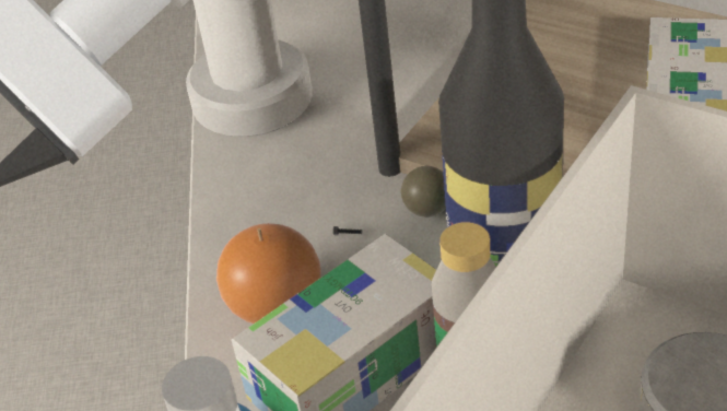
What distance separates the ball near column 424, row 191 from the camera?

approximately 34.7 inches

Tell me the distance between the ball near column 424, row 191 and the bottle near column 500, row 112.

approximately 8.5 inches

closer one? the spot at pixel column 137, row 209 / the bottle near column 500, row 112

the bottle near column 500, row 112

